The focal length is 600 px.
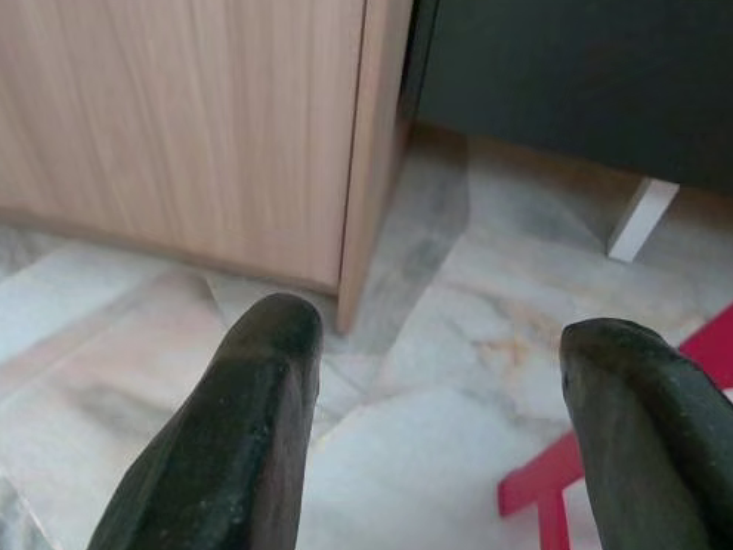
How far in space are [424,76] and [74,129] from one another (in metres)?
0.367

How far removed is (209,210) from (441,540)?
1.408 feet

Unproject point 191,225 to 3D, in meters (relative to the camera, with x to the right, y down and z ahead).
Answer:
(-0.195, -0.054, 0.684)

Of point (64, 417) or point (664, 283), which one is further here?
point (664, 283)

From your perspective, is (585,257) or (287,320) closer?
(287,320)

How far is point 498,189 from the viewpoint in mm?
1011

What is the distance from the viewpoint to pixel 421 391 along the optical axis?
28.72 inches

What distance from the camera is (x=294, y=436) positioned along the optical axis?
8.0 cm

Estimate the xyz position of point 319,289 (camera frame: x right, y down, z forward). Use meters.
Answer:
(-0.055, 0.018, 0.727)

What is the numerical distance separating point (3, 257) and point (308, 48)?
550 mm

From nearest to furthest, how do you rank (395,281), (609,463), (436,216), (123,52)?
(609,463) → (123,52) → (395,281) → (436,216)

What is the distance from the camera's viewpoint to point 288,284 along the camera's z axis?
2.618ft

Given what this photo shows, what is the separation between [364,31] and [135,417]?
47.3 cm

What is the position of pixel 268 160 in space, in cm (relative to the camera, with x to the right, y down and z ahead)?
(-9.4, -11.0, 58.9)

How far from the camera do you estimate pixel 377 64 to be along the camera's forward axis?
1.606 ft

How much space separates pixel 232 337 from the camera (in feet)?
0.290

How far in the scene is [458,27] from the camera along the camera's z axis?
2.023 feet

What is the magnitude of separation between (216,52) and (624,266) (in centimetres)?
68.5

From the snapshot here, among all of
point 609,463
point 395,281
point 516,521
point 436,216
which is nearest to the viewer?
point 609,463

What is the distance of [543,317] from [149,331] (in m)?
0.522

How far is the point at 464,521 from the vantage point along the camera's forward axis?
24.54 inches

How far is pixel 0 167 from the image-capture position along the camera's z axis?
0.688 meters
